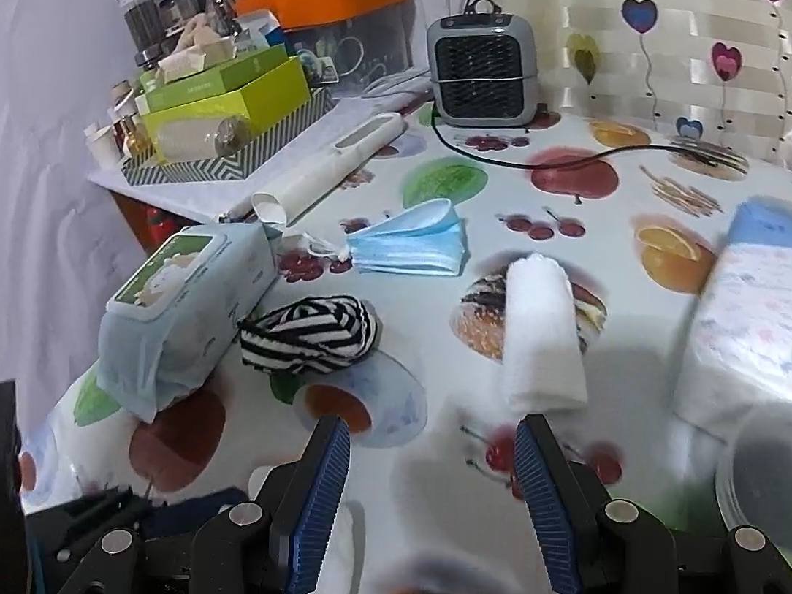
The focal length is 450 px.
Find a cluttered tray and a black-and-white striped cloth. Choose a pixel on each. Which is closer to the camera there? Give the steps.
Cluttered tray: at (227, 145), depth ≈ 50.2 cm
Black-and-white striped cloth: at (311, 335), depth ≈ 25.5 cm
Comparison: 25.5 < 50.2
Closer to the camera: black-and-white striped cloth
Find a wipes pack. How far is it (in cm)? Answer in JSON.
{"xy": [191, 291], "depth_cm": 26.5}
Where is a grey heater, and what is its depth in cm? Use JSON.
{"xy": [486, 72], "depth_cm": 42.9}
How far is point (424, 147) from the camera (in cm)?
47.1
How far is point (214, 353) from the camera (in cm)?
28.5
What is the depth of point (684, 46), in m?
0.408
